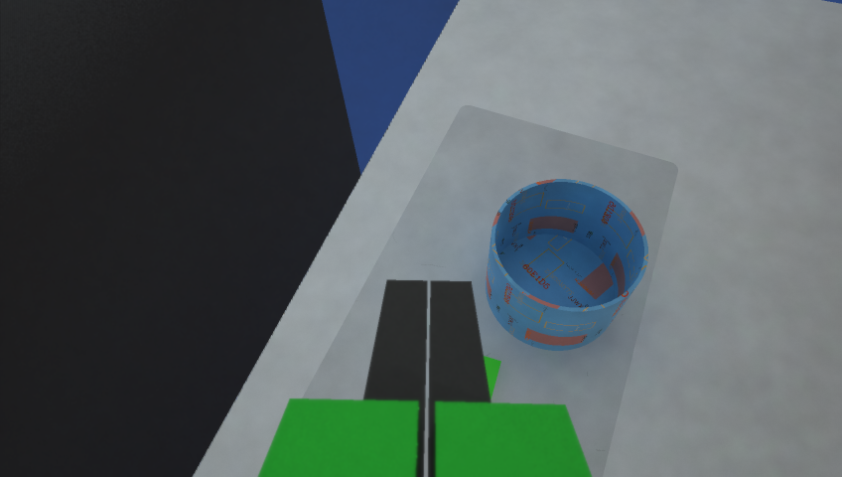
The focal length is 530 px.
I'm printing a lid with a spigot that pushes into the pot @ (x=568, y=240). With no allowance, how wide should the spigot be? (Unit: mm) 113
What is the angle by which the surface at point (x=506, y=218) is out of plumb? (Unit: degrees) 0
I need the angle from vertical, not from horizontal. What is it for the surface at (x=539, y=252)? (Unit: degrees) 90
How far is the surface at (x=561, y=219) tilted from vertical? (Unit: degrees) 1
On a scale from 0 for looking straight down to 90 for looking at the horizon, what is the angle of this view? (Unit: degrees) 31
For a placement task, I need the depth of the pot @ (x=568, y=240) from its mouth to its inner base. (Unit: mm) 81
